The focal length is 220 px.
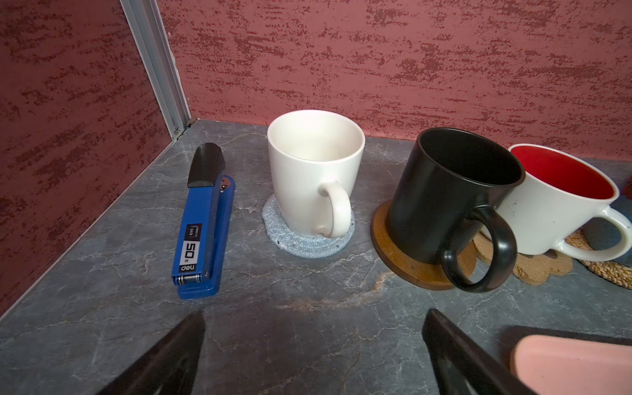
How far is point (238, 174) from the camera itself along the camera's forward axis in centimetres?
31.5

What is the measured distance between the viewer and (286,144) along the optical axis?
0.691ft

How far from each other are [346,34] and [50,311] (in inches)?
17.62

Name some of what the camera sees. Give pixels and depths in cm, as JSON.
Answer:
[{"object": "grey woven coaster", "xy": [300, 246], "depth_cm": 23.2}, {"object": "white cup", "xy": [308, 171], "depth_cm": 16.4}]

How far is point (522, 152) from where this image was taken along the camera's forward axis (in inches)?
9.67

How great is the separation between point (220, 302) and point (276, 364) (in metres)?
0.068

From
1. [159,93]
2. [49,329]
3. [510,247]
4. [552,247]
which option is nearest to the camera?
[510,247]

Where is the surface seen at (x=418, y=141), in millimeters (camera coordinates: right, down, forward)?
(89, -44, 191)

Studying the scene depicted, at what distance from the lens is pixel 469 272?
22.0 centimetres

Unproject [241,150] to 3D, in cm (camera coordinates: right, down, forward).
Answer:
(-11.7, -6.8, 35.9)

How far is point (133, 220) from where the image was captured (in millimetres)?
249

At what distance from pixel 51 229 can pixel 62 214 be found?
1.7 cm

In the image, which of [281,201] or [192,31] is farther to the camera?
[192,31]

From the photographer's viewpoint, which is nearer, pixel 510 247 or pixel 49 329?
pixel 510 247

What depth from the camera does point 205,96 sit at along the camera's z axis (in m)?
0.425

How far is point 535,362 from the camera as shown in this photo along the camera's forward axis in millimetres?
175

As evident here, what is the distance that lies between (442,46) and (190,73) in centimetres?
42.4

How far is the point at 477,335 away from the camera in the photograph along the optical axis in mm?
190
